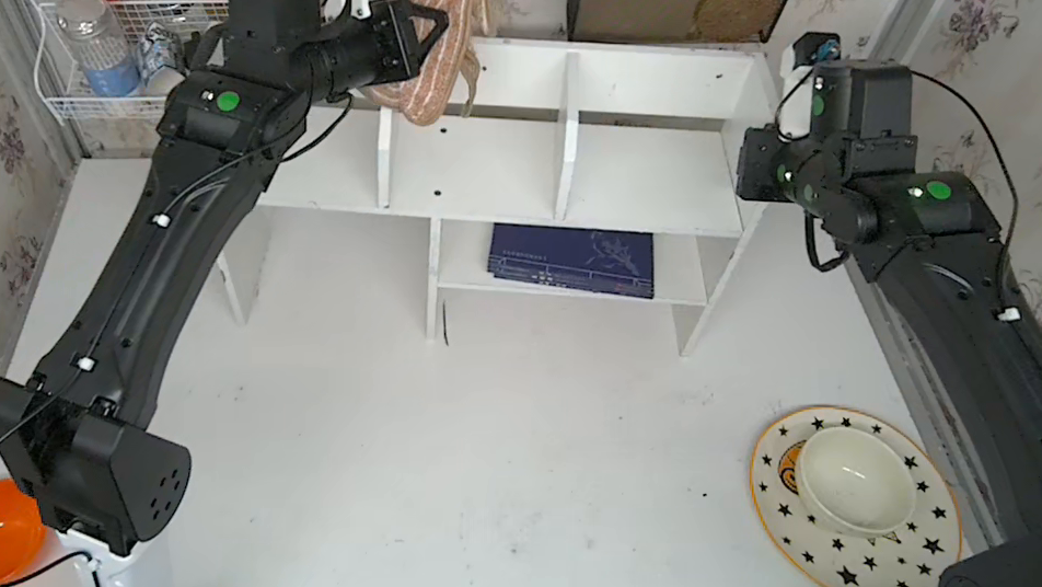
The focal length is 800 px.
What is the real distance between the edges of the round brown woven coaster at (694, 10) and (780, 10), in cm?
10.6
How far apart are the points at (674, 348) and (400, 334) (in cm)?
34.9
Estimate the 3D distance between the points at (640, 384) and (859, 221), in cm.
47.8
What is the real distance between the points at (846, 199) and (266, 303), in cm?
72.6
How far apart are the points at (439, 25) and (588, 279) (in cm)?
35.0
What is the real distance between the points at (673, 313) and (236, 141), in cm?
71.1
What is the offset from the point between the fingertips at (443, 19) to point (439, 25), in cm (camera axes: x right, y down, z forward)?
-0.4, 0.9, -1.3
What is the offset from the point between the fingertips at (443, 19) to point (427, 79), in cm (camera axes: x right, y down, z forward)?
-1.5, 5.8, -2.0
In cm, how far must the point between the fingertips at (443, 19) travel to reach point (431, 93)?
7.3
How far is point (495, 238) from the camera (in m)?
0.935
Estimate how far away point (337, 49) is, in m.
0.618
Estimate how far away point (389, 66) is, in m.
0.650
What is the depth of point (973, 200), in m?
0.531
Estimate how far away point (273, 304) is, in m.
1.055
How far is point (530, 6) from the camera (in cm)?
109.1
